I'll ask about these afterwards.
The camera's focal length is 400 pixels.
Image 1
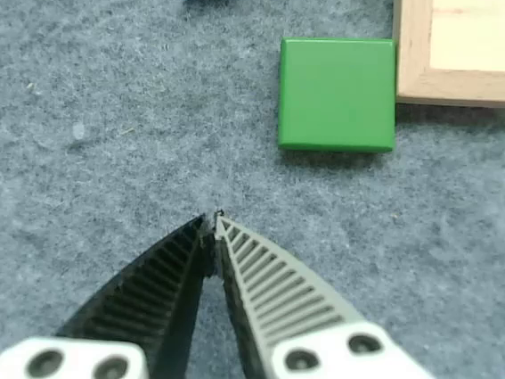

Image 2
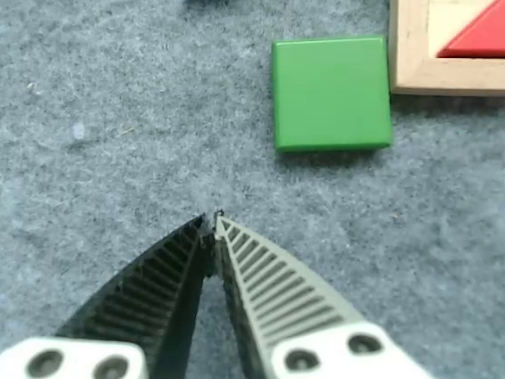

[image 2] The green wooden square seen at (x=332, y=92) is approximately 4 cm in width.
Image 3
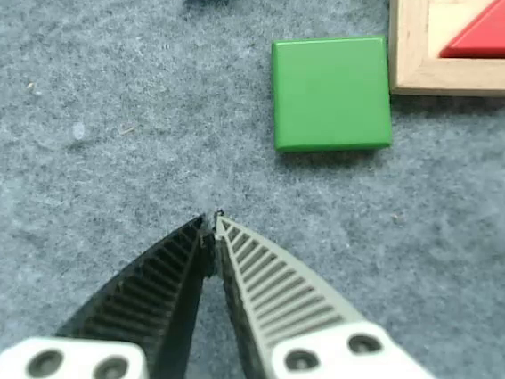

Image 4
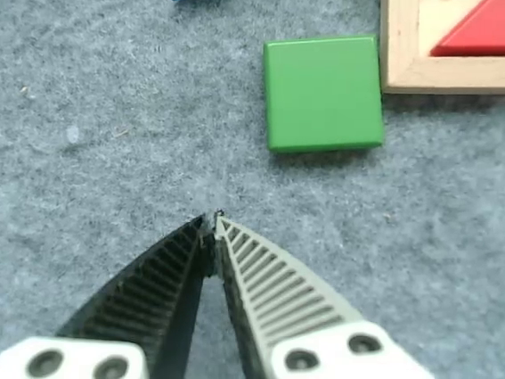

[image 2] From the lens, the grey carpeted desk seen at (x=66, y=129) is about 14 cm away.
